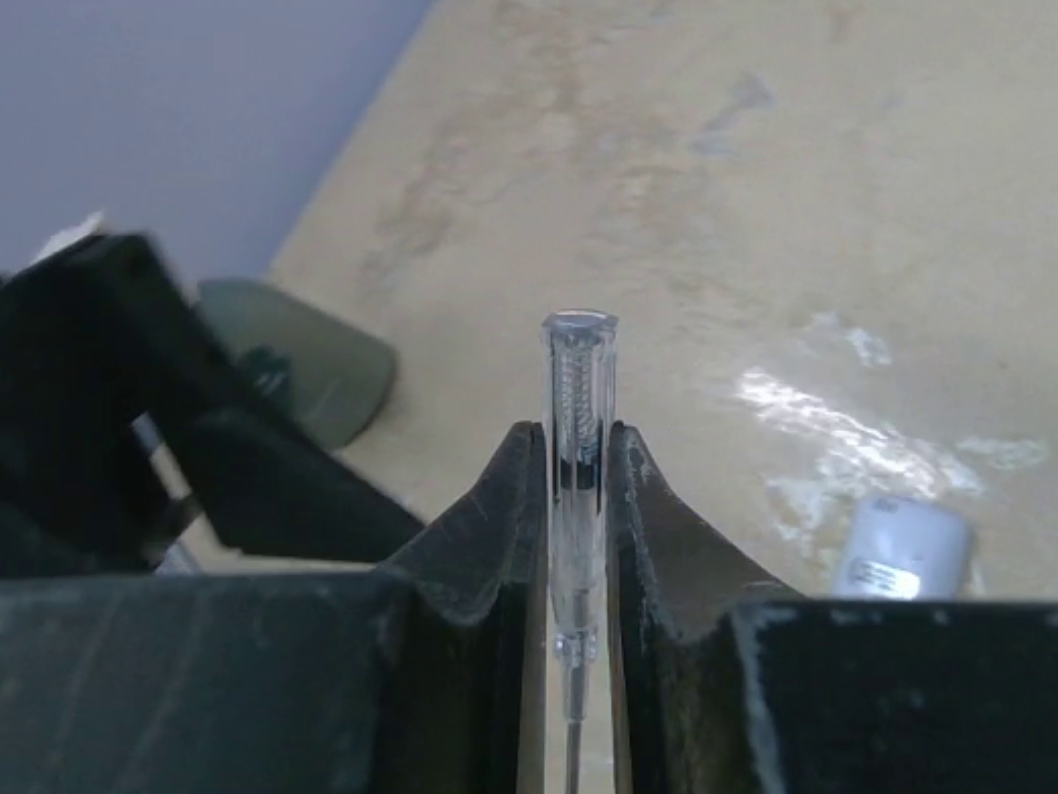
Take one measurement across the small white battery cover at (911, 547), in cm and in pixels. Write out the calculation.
Actual size: about 4.6 cm
Opposite edges: (845, 547), (969, 547)
Apparent size = 969 - 845 = 124 px
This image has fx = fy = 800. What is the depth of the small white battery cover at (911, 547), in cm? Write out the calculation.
Depth = focal length * actual size / apparent size = 800 * 4.6 / 124 = 29.7 cm
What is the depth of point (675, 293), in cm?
43.7
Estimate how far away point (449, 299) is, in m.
0.535
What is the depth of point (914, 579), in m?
0.302
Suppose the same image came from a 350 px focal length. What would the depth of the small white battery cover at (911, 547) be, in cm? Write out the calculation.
Depth = focal length * actual size / apparent size = 350 * 4.6 / 124 = 13.0 cm
